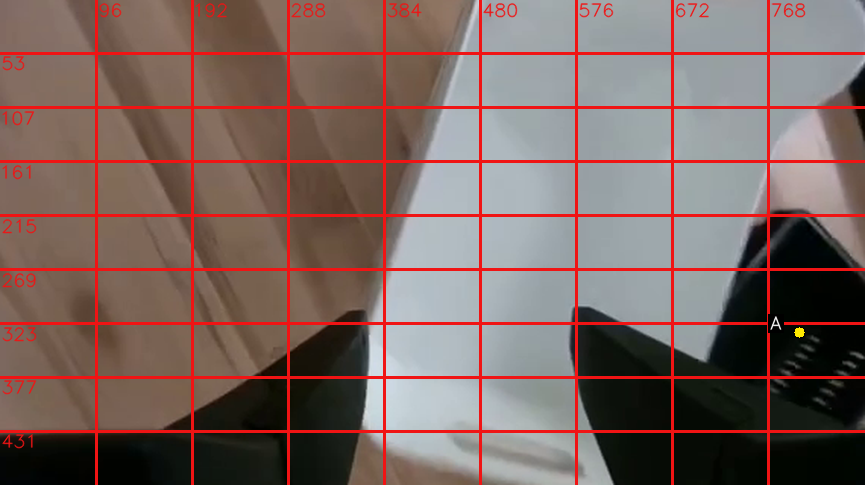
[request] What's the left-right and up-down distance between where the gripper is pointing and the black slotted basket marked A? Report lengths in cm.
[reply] Right 22.5 centimetres, down 10.4 centimetres.
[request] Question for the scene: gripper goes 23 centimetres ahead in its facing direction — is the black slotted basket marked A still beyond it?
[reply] Nope.
